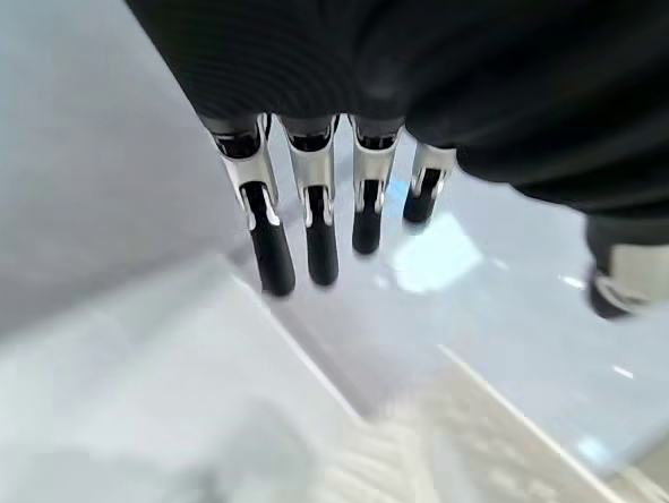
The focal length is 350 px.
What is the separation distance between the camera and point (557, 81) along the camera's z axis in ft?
0.192

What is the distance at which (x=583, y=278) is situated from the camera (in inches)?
19.87

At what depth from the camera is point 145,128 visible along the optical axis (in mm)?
443

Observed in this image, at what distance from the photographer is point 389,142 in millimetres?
119

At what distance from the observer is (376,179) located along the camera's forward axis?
13.5 centimetres

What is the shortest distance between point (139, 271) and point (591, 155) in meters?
0.486

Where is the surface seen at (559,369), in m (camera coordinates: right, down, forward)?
(0.342, 0.180, 0.515)

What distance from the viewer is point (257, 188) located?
0.121m

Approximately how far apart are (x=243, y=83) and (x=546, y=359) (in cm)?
58.5

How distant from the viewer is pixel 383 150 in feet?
0.402

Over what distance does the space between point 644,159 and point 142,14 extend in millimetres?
99

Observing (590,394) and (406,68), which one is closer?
(406,68)

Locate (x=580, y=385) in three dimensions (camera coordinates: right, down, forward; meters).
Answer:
(0.378, 0.207, 0.518)

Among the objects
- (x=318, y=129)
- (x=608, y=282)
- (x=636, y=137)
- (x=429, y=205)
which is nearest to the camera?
(x=636, y=137)

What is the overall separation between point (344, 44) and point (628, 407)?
71.3cm

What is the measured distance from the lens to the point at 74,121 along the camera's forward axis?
0.433 metres

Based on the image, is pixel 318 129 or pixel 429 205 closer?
pixel 318 129

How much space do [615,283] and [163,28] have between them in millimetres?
150

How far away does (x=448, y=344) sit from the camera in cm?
50.1

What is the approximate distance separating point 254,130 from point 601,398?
0.663 metres

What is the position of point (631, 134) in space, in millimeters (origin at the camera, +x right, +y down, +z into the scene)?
(52, -21, 62)

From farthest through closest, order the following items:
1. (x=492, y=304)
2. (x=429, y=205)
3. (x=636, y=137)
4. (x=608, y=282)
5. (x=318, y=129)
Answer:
(x=492, y=304)
(x=429, y=205)
(x=608, y=282)
(x=318, y=129)
(x=636, y=137)
